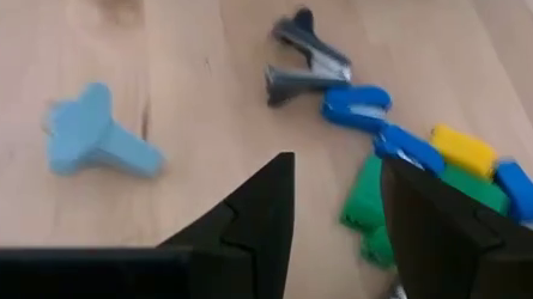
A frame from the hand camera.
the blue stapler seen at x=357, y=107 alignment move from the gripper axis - 1.8 centimetres right, 2.3 centimetres down
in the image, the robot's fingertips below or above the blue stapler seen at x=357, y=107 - below
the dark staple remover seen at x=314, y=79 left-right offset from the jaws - 0.6 centimetres left
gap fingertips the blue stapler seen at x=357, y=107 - 11.7 centimetres
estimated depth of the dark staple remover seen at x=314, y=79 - 22.0 centimetres
